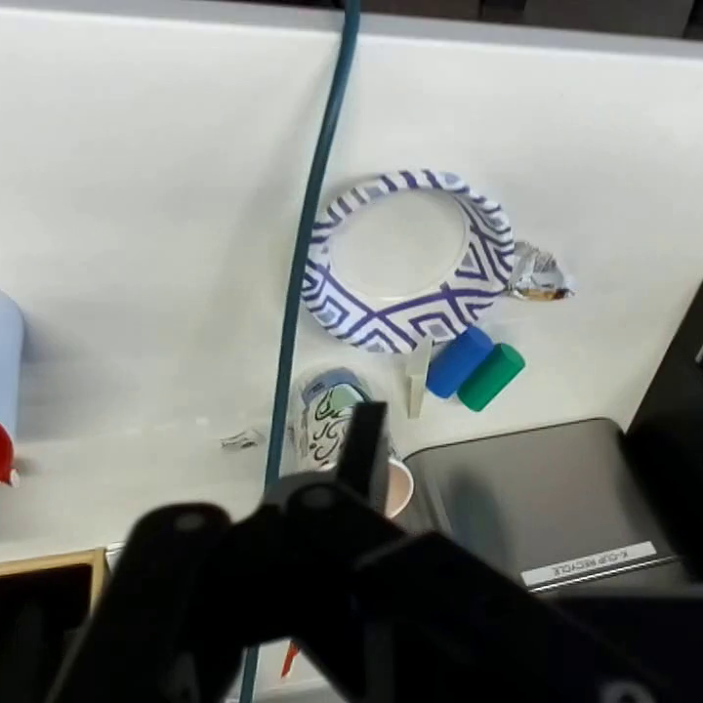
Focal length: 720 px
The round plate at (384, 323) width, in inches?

Approximately 5.7 in.

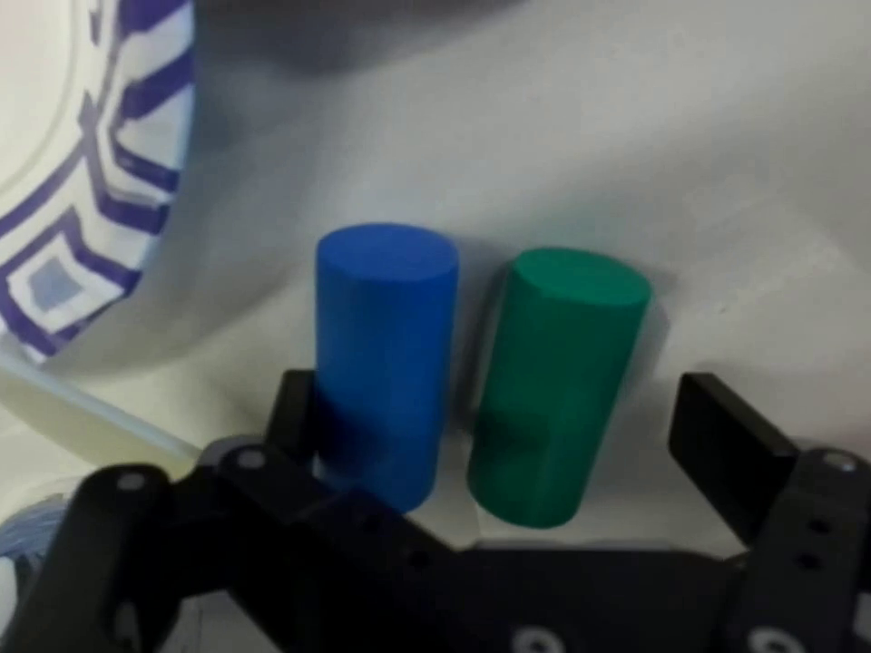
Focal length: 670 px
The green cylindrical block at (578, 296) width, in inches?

Approximately 1.1 in.

